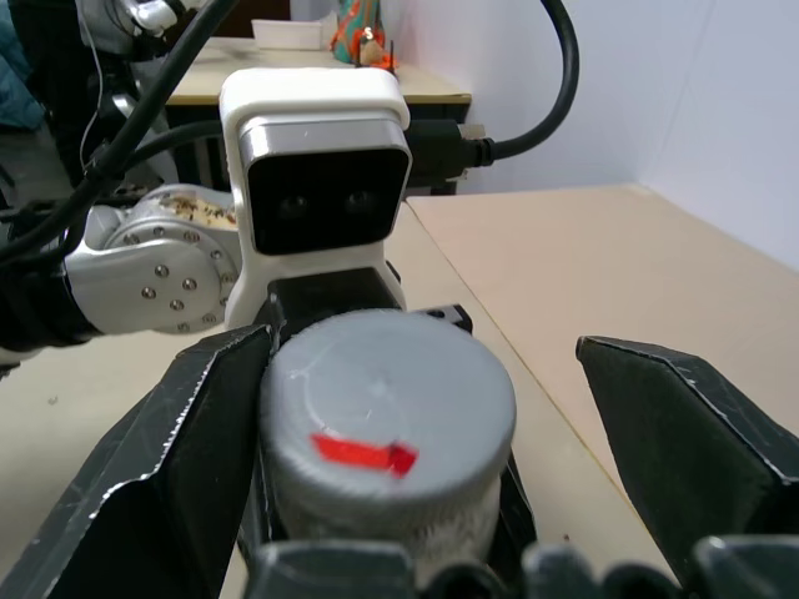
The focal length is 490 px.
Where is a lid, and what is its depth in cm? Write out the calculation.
Position in the image: (386, 396)
Edge pixels: (261, 418), (514, 418)
Span in pixels = 514 − 261 = 253 px
Physical span ≈ 4.3 cm
Distance = focal length × physical span ÷ span in pixels = 490 × 4.3 ÷ 253 = 8.3 cm
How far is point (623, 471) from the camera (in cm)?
8.6
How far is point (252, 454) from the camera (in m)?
0.083
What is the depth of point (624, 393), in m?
0.086
